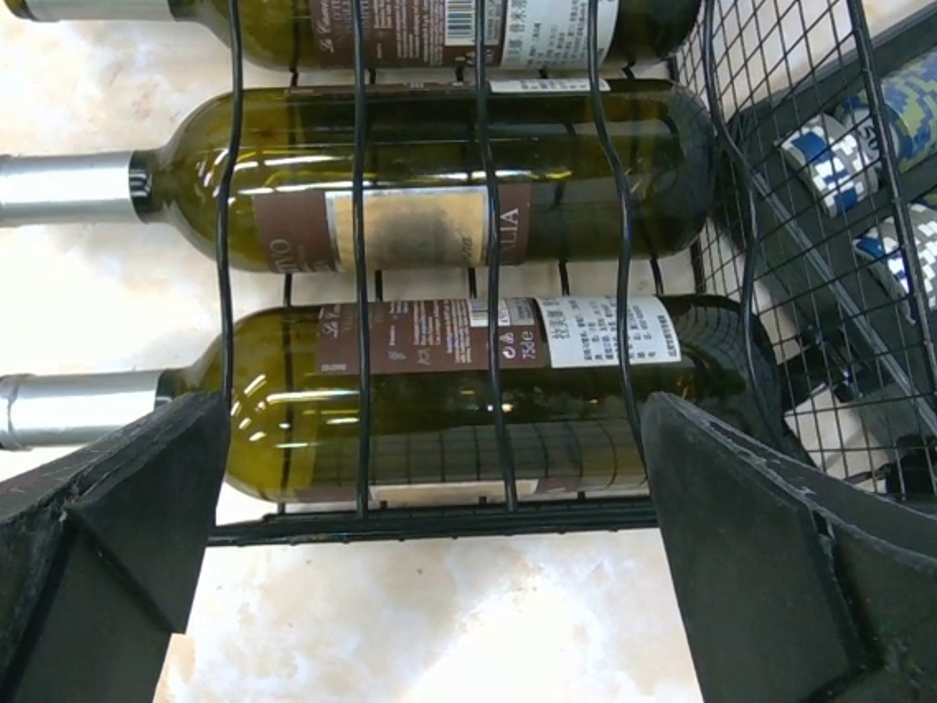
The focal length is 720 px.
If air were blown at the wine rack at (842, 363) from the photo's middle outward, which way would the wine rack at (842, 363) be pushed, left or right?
Right.
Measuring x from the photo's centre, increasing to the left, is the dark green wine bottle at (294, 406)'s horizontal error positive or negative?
Positive.
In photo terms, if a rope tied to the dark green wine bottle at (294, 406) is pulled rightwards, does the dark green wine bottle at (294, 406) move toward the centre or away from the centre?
Toward the centre.
